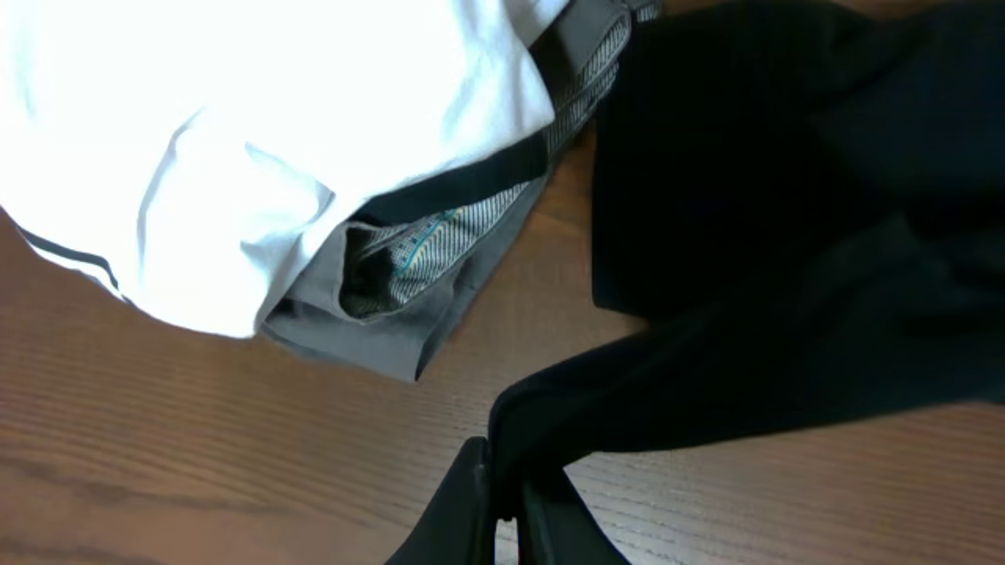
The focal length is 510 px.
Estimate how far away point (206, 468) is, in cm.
31.8
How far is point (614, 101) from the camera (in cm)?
27.2
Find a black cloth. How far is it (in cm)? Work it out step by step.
Pixel: (465, 185)
Endpoints: (368, 222), (546, 152)
Size in pixels = sqrt((546 - 368)^2 + (222 - 152)^2) = 191 px
Physical size: about 7.8 cm
Depth = focal length * physical size / size in pixels = 510 * 7.8 / 191 = 20.8 cm
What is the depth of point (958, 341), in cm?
24.0
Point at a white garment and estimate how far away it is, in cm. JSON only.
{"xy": [211, 124], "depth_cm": 17.0}
